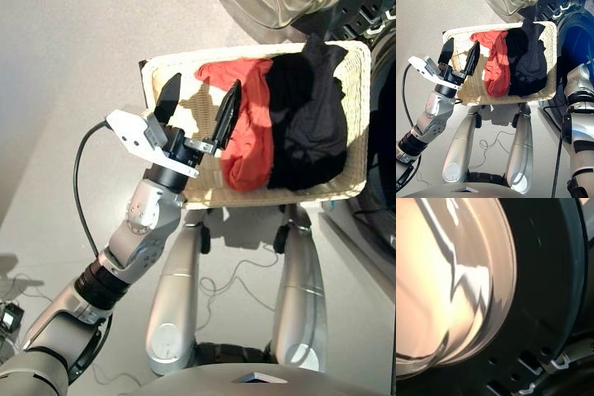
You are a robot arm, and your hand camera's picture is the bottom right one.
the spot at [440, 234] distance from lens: 32.0cm
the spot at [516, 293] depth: 33.8cm
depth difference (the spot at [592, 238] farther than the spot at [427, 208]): 6.7cm
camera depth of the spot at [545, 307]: 33.7cm
